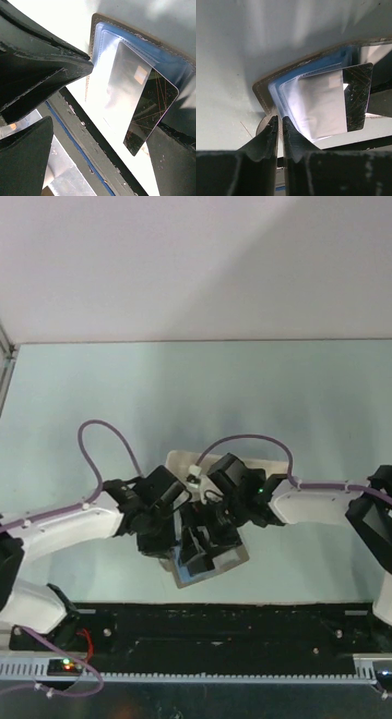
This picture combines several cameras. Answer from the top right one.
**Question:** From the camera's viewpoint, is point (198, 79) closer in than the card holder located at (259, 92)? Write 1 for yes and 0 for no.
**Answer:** 1

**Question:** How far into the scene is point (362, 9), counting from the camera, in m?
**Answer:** 0.124

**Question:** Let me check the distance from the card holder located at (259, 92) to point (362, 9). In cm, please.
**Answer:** 9.6

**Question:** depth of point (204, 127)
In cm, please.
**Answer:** 14.9

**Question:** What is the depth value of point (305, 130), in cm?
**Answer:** 16.9

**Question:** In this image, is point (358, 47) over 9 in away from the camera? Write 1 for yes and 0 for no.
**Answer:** 0

